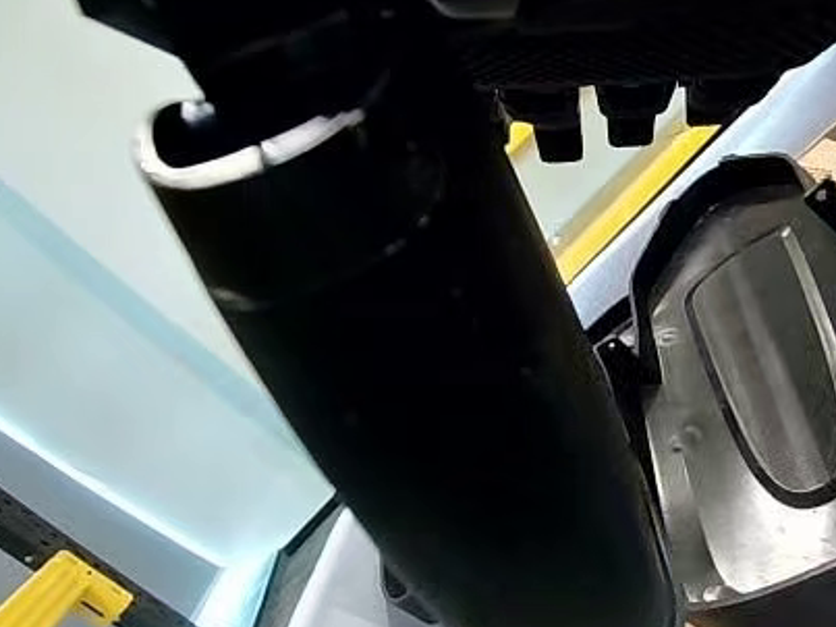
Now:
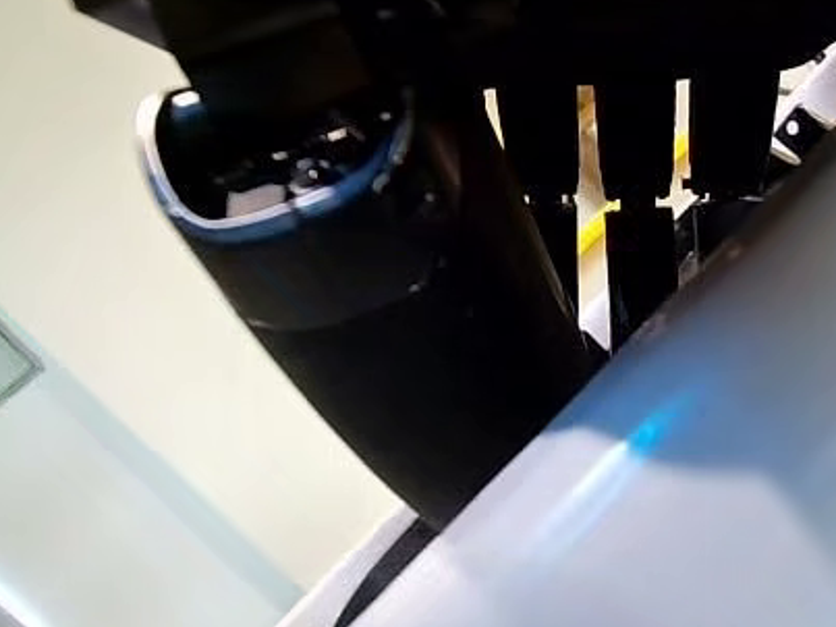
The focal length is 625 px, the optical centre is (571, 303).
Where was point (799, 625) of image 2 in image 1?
out of view
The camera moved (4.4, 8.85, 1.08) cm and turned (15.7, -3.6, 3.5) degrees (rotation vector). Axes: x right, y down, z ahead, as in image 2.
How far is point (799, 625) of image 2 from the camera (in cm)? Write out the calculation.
In image 1: out of view, so can't triangulate
Depth ≈ 5.3 cm
